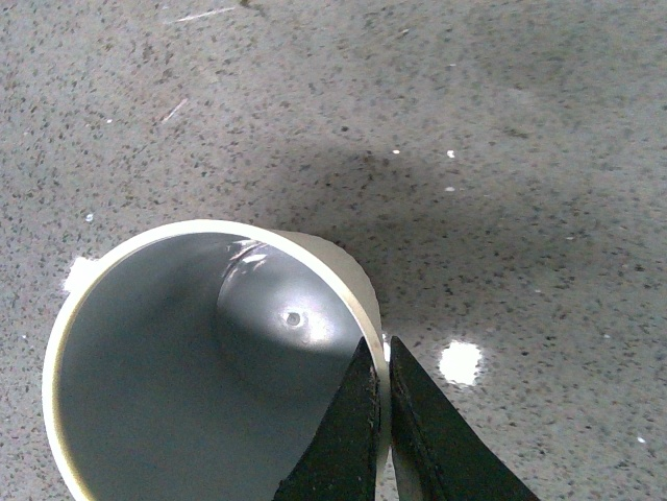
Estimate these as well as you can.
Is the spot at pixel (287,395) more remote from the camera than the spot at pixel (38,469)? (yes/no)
No.
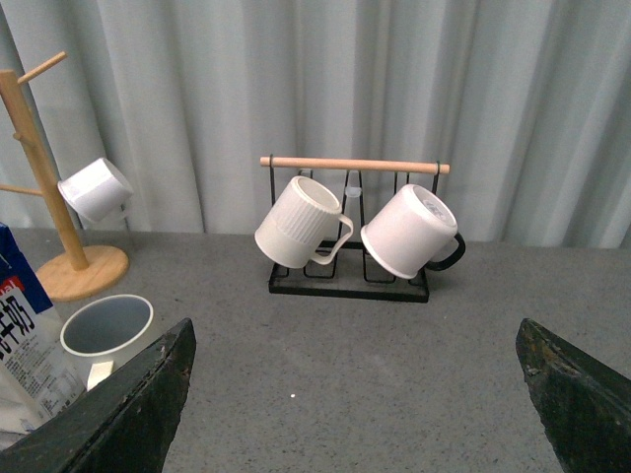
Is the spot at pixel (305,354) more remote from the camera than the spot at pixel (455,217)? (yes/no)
No.
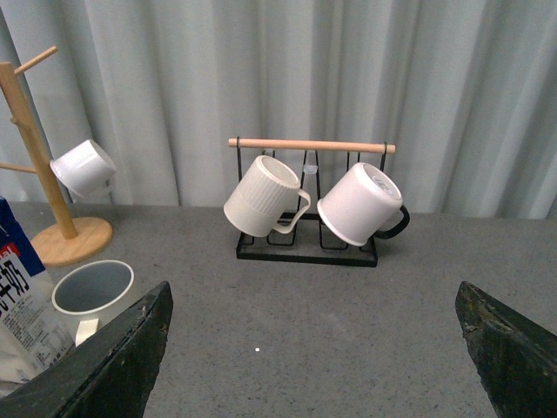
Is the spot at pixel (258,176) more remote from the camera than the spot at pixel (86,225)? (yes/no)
No.
